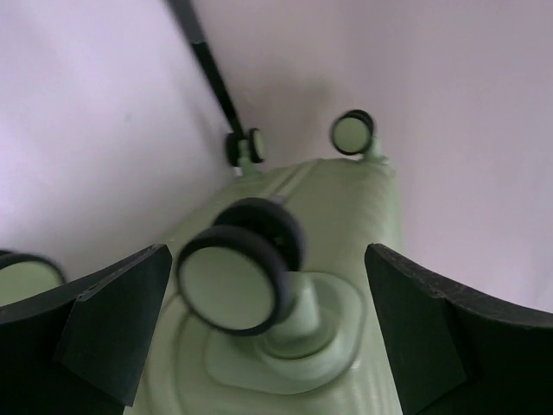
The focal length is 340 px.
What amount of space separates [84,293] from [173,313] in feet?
0.387

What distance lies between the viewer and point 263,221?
162mm

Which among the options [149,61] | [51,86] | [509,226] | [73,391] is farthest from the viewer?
[509,226]

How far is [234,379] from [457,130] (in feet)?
1.568

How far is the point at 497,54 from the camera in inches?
16.09

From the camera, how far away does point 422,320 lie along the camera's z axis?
0.090 metres

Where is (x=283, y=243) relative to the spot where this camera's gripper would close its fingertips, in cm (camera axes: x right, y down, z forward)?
(0.8, -0.1, 1.4)

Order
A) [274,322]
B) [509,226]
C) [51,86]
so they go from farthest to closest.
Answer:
[509,226]
[51,86]
[274,322]

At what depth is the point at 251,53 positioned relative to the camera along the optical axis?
0.477m

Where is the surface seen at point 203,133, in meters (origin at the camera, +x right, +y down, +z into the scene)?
(-0.106, -0.110, 0.474)

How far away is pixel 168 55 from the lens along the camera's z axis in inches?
16.32

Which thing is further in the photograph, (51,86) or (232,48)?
(232,48)

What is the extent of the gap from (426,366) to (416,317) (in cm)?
1.2

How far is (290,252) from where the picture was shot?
0.541ft

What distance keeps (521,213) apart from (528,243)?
9.7 cm

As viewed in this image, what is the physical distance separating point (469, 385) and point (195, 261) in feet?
0.365

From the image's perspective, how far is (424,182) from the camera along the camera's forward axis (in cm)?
58.3

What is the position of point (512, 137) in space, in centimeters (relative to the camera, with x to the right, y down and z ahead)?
(33.9, -10.9, 48.4)

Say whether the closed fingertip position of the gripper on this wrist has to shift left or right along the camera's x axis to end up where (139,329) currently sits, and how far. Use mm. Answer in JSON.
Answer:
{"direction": "left", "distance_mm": 43}

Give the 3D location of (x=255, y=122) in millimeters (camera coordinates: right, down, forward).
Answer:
(-39, -150, 563)

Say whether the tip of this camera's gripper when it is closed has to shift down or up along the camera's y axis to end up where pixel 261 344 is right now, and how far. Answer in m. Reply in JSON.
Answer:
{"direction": "down", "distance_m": 0.050}

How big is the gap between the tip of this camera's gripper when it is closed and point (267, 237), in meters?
0.014

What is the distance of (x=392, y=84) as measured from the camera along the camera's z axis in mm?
466

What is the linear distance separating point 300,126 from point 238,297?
1.442 feet

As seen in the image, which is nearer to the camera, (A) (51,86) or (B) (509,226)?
(A) (51,86)

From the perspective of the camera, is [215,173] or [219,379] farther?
[215,173]

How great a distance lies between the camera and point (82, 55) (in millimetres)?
305
